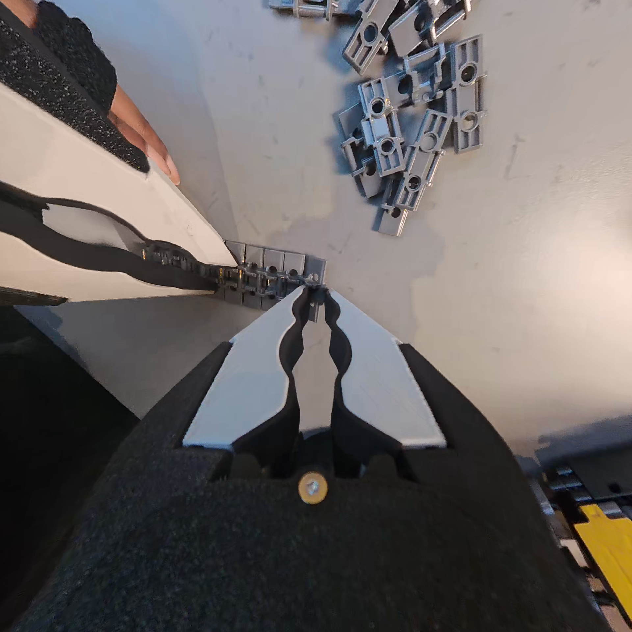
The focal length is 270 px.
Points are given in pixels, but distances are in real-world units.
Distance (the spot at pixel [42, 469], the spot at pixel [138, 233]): 19 centimeters.
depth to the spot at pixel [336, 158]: 13 centimeters.
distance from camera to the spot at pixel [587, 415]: 16 centimeters.
